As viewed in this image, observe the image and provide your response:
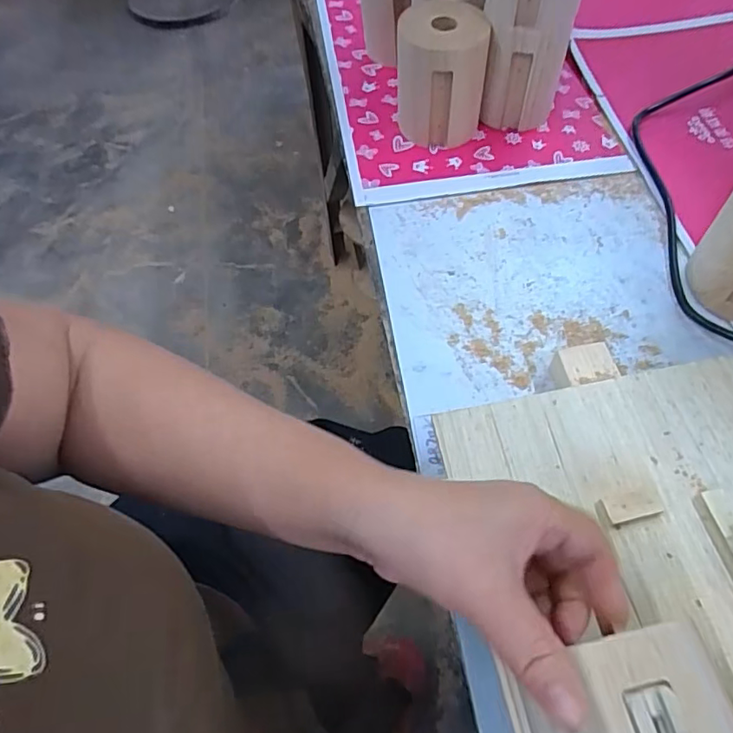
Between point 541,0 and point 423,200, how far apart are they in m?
0.19

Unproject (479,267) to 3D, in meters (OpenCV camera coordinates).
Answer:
(0.095, -0.084, 0.453)

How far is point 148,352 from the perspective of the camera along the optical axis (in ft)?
0.94

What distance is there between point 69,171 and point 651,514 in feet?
5.83

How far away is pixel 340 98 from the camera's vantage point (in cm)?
55.7

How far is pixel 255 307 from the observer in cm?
130.4

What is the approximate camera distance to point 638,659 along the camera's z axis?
204 millimetres

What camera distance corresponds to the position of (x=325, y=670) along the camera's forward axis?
1.220 ft

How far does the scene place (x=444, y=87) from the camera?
1.562 ft

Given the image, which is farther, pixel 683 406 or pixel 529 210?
pixel 529 210

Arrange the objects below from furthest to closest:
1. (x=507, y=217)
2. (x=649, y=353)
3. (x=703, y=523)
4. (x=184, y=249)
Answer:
(x=184, y=249)
(x=507, y=217)
(x=649, y=353)
(x=703, y=523)

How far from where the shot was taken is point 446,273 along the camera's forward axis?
448 mm

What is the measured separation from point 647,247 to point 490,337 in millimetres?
174

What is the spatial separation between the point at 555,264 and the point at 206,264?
1.14 m

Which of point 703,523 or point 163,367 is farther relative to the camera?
point 703,523

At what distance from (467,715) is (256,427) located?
2.719 feet

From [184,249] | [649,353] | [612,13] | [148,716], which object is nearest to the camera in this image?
[148,716]

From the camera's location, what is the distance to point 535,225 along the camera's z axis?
1.547ft

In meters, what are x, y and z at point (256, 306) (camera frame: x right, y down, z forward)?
(-0.257, -0.145, 1.309)

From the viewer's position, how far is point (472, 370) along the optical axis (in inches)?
15.88

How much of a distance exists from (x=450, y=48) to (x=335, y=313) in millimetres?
851

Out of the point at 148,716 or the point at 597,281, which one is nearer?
the point at 148,716

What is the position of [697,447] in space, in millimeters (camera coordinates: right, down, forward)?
(206, 50, 332)
